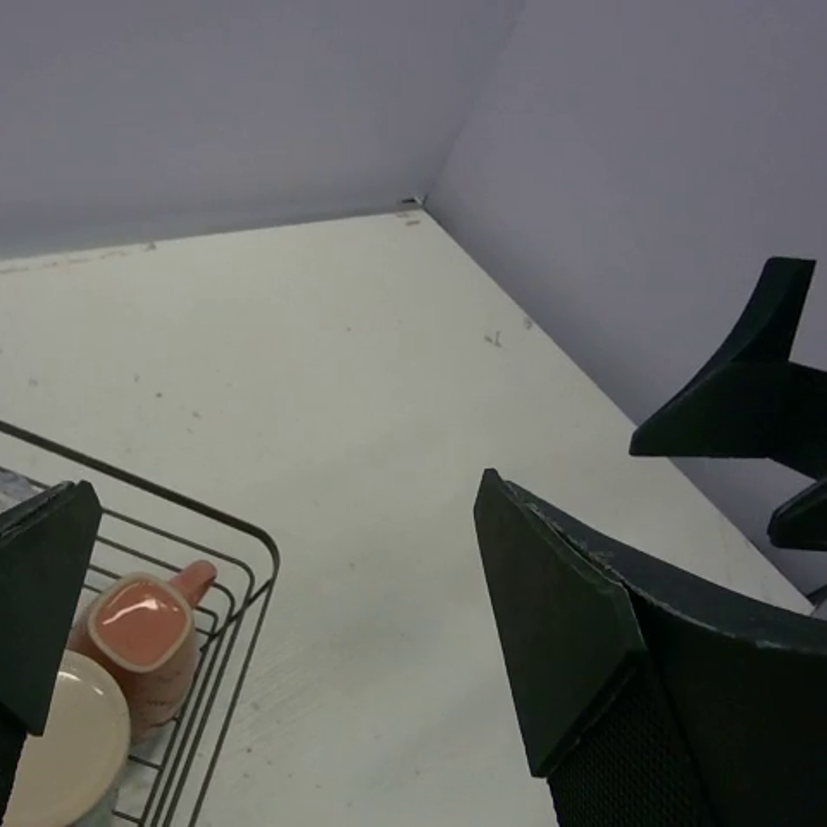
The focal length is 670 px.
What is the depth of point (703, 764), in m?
0.063
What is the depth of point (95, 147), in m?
0.663
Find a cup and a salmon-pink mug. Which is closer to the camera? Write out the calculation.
Cup: at (69, 767), depth ≈ 26.7 cm
Salmon-pink mug: at (135, 629), depth ≈ 34.5 cm
Depths: 26.7 < 34.5
Closer: cup
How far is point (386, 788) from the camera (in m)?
0.460
